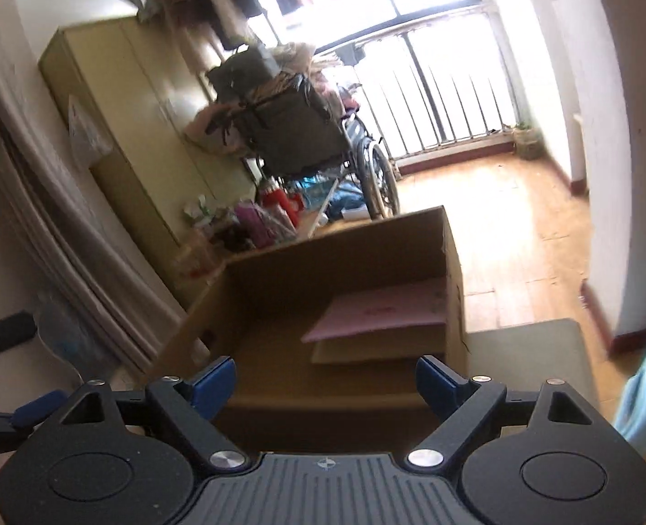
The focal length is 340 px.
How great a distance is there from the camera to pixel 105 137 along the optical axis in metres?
1.03

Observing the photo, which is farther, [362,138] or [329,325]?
[362,138]

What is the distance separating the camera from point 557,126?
1.22 metres

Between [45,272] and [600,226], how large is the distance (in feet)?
5.45

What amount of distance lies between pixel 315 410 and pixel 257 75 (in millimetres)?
1165

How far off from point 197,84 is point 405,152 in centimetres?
135.7

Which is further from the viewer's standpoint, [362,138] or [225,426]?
[362,138]

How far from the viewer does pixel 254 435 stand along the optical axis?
0.27m

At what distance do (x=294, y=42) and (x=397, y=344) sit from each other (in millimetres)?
1280

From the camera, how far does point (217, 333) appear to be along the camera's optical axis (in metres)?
0.49

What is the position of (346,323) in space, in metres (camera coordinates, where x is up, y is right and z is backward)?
(-0.077, 0.030, -0.424)

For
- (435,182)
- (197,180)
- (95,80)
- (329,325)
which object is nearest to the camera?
(329,325)

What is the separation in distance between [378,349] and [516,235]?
1.15m

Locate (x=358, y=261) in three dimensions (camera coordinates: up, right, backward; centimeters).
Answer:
(0.1, 4.6, -44.6)

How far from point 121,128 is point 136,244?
505 mm

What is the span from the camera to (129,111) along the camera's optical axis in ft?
3.58

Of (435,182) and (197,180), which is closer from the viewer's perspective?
(197,180)

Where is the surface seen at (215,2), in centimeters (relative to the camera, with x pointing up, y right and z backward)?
(117.2, -48.2, -112.3)

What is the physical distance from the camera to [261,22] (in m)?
1.46

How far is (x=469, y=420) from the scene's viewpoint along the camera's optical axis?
0.217 feet

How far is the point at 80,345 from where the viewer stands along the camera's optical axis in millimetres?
949

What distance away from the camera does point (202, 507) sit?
4.2cm

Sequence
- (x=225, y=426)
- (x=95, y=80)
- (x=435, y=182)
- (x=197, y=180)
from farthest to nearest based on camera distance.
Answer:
1. (x=435, y=182)
2. (x=197, y=180)
3. (x=95, y=80)
4. (x=225, y=426)
